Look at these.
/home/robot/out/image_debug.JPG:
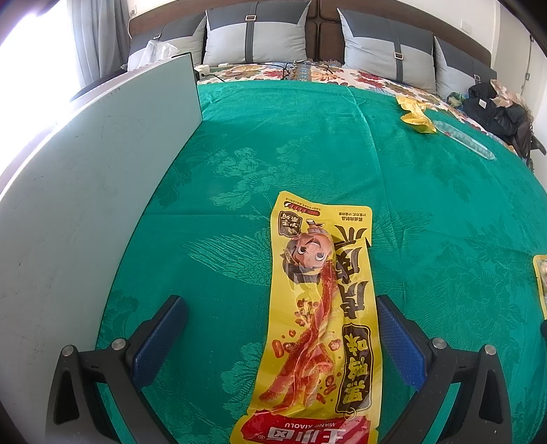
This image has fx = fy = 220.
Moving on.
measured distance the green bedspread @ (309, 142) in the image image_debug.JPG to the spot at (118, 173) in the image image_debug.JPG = 17.8 cm
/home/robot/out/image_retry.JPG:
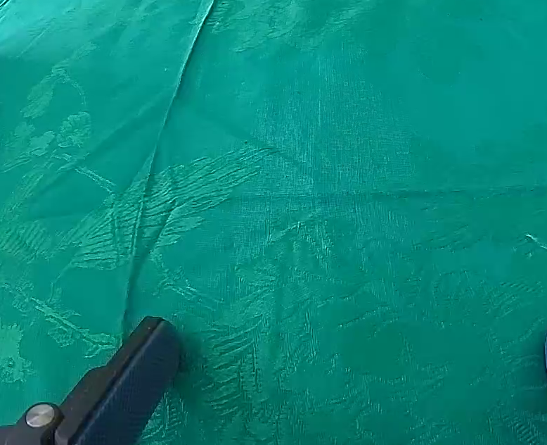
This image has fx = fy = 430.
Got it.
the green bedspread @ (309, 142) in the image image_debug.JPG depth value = 21.1 cm
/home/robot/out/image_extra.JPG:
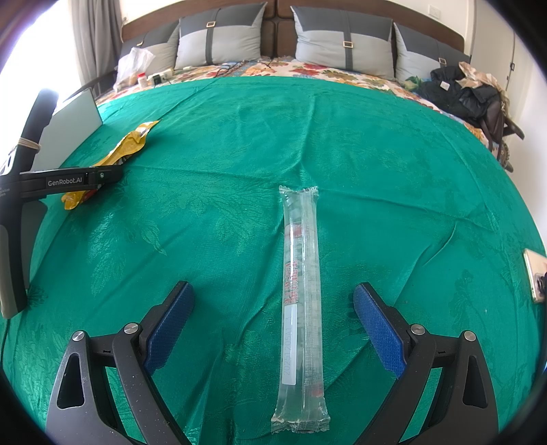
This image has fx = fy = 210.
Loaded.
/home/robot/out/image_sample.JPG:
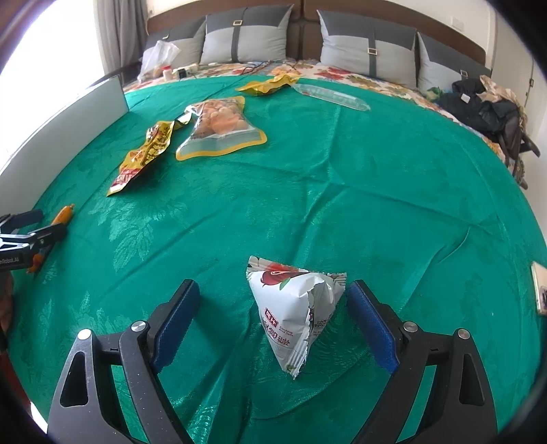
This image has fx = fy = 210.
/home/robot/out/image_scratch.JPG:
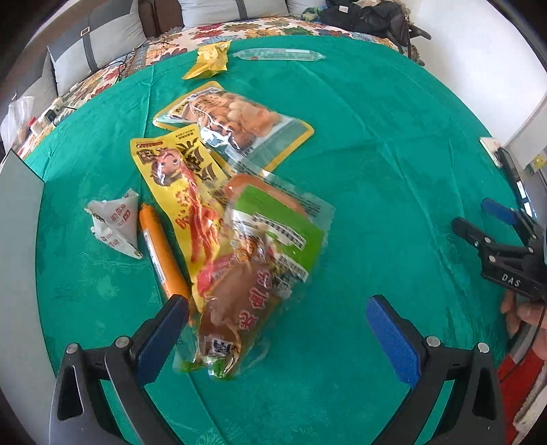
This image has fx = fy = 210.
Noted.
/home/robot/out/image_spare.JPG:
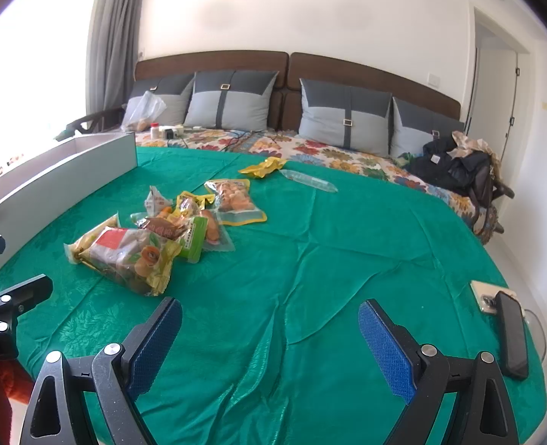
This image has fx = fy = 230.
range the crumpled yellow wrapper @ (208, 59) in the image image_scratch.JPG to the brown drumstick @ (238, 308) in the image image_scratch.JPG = 35.5 cm
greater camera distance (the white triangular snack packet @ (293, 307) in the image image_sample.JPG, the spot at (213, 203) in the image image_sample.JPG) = the spot at (213, 203) in the image image_sample.JPG
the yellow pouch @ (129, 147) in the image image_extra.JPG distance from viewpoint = 19.8 cm
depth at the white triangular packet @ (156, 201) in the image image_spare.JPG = 34.8 cm
